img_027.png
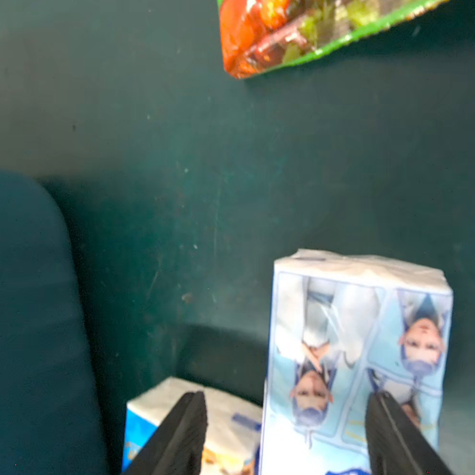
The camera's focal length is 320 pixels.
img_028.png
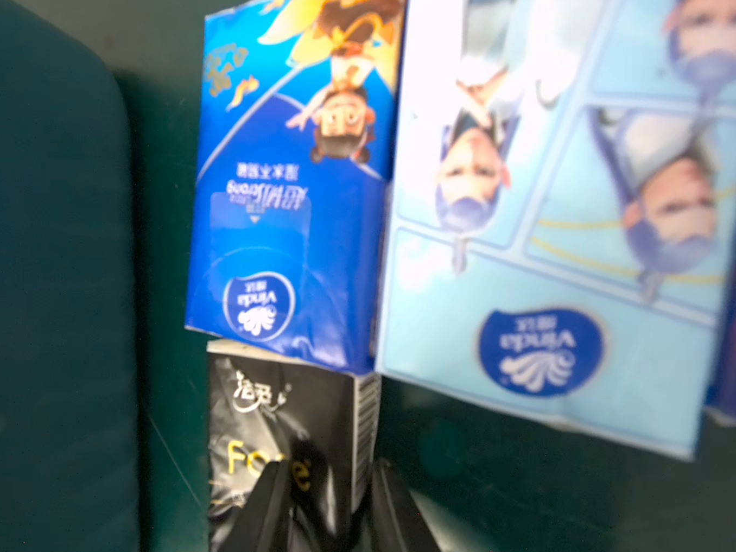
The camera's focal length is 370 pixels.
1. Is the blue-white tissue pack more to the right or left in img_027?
right
